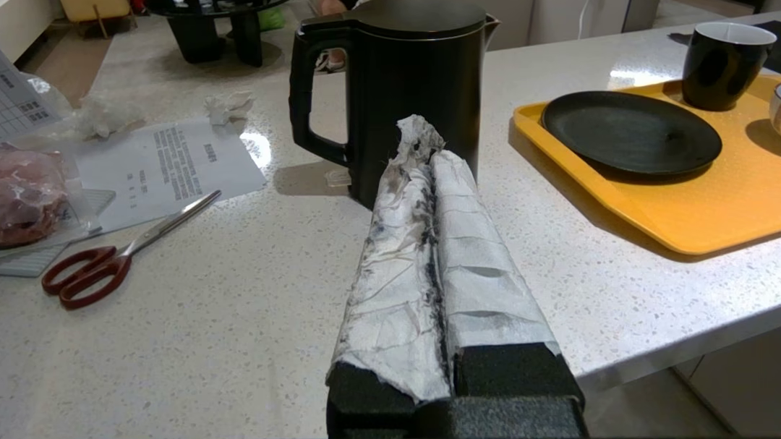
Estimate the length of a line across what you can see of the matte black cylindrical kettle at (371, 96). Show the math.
True size ≈ 17.6 cm
Edges: (291, 85), (480, 113)
Apparent size = sqrt((480 - 291)^2 + (113 - 85)^2) = 191 px
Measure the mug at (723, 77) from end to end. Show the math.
True size ≈ 11.8 cm
Edges: (715, 110), (737, 24)
Apparent size = sqrt((737 - 715)^2 + (110 - 24)^2) = 89 px
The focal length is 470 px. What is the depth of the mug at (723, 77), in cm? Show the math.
Depth = focal length * true size / apparent size = 470 * 11.8 / 89 = 62.3 cm
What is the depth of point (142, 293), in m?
0.401
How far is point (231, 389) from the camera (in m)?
0.330
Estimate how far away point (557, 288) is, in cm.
39.8
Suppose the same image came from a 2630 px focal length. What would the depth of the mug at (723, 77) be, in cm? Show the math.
Depth = focal length * true size / apparent size = 2630 * 11.8 / 89 = 348.7 cm
